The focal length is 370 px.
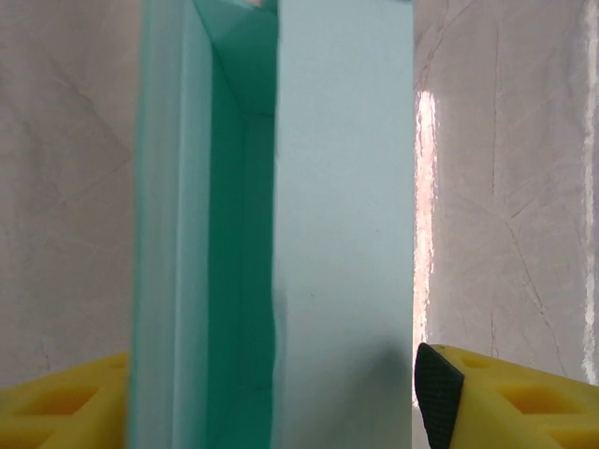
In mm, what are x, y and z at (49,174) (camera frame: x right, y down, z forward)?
(-124, -26, 185)

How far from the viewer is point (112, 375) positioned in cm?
7.2

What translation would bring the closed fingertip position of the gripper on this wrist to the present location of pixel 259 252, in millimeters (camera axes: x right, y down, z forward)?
(-18, -22, 88)

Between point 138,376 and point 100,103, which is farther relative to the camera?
point 100,103

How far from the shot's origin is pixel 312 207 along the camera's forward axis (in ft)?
0.29

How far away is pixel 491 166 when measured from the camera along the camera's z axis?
210mm

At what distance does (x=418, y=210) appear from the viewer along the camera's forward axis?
0.20 meters

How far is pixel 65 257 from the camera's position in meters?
0.18

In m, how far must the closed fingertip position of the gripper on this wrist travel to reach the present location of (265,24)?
0.09

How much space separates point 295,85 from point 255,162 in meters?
0.09

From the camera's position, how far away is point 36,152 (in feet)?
0.60

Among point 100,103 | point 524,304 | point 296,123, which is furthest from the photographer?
point 524,304

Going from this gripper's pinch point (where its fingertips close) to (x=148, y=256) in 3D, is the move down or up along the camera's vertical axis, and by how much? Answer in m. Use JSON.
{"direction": "up", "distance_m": 0.029}

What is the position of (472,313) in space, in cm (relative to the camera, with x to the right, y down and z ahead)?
(10.1, 5.0, 20.7)

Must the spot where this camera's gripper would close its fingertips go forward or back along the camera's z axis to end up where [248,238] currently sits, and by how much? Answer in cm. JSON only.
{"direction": "forward", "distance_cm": 8.7}

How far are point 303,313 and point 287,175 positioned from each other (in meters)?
0.03

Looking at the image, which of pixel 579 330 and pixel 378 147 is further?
pixel 579 330

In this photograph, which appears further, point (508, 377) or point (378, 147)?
point (378, 147)

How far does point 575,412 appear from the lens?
6.1cm

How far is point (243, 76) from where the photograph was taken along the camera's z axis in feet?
0.43

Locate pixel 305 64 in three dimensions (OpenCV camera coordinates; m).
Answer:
(0.003, -0.039, 0.089)

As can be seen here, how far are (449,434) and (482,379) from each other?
1.6 centimetres

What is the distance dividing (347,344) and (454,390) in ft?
0.08

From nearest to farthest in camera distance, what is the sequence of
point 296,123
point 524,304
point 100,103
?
point 296,123 < point 100,103 < point 524,304

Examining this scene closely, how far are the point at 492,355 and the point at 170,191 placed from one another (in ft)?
0.69

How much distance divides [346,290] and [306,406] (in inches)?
1.10

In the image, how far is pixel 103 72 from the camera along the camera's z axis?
0.19 m
